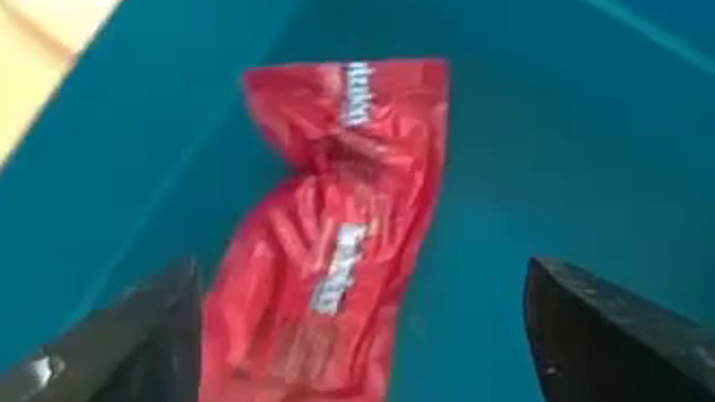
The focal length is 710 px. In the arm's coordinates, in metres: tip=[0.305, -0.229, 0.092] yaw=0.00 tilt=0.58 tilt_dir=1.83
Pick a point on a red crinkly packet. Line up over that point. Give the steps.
Red crinkly packet: pixel (316, 266)
Spot straight below the gripper: (407, 305)
Offset right in the picture ≈ -0.023 m
Offset up in the picture ≈ 0.010 m
Picture right, in the arm's axes = (cos(yaw), sin(yaw)) = (cos(0.00), sin(0.00)) = (1.000, 0.000)
Picture up, in the arm's axes = (-sin(yaw), cos(yaw)) = (0.000, 1.000)
Move = offset right × picture right + offset up × picture up = -0.023 × (1.000, 0.000) + 0.010 × (0.000, 1.000) = (-0.023, 0.010) m
Target = tip + move = (0.305, -0.229) + (-0.023, 0.010) = (0.282, -0.219) m
Distance to move = √((-0.023)² + 0.010²) = 0.025 m
Lined up to begin with (within 0.02 m)? 0.025 ≥ 0.02, so no
